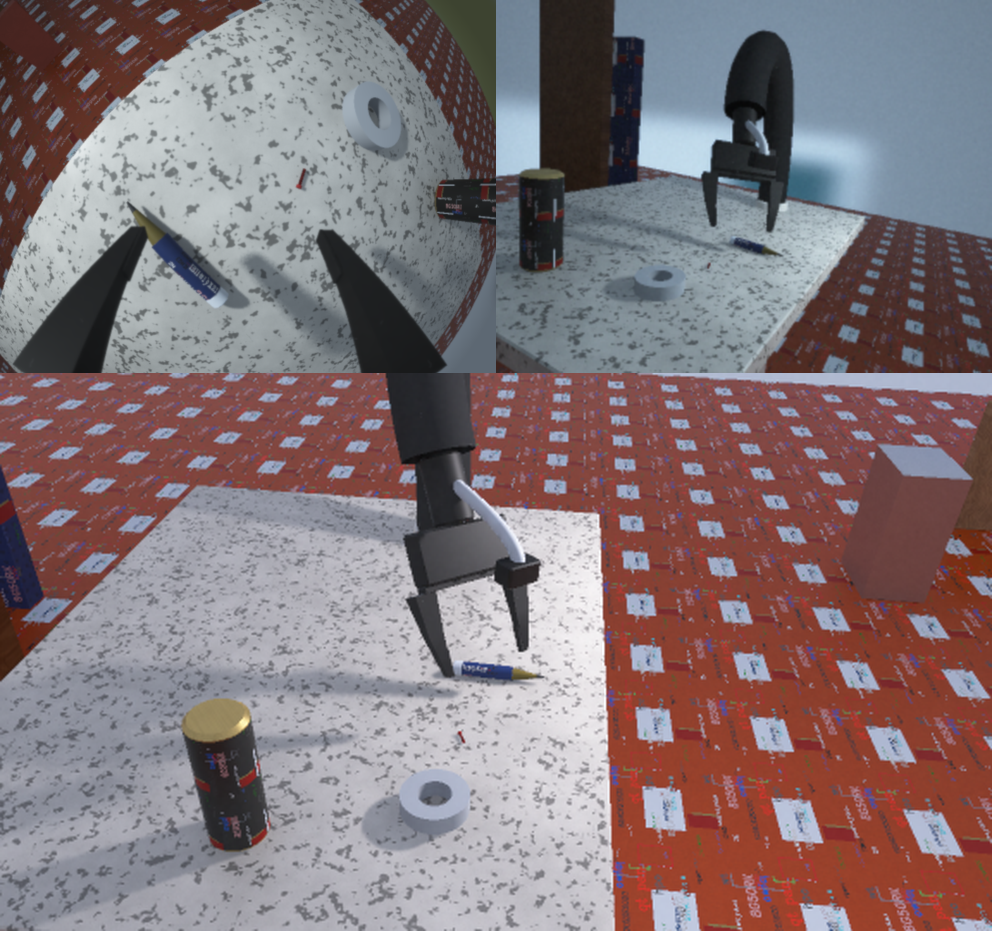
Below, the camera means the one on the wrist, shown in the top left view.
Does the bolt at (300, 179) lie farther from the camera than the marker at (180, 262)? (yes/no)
yes

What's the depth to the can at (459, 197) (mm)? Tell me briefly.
The range from the camera to the can at (459, 197) is 160 millimeters.

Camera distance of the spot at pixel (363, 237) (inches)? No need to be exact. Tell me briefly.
From the viewpoint of this photo, the spot at pixel (363, 237) is 7 inches away.

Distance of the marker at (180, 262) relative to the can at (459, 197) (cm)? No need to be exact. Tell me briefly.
The distance of the can at (459, 197) from the marker at (180, 262) is about 30 centimeters.

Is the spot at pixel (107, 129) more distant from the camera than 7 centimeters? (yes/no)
yes

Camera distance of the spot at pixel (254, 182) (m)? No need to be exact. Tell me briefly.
The distance between the lens and the spot at pixel (254, 182) is 0.16 meters.

